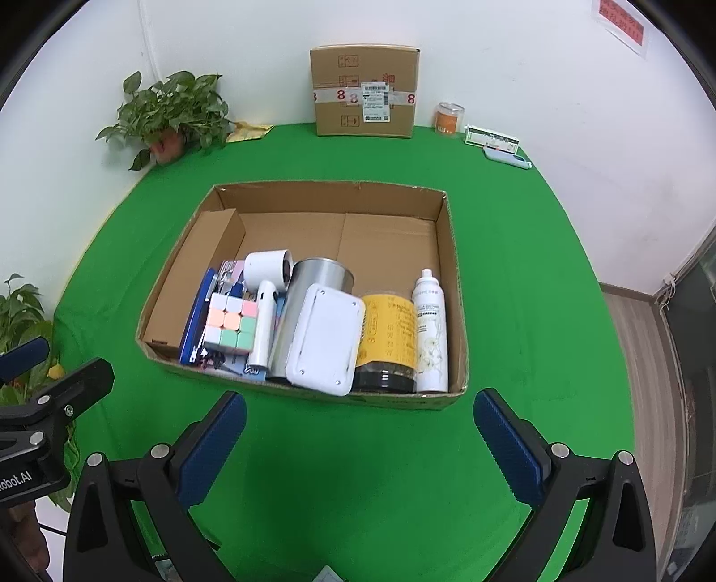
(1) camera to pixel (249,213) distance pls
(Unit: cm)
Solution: About 39 cm.
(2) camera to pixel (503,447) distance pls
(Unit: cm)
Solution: About 7 cm.
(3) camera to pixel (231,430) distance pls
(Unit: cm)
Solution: About 8 cm.
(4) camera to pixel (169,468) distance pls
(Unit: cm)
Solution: About 5 cm.
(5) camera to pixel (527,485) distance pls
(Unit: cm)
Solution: About 5 cm.
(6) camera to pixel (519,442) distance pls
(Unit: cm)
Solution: About 6 cm.
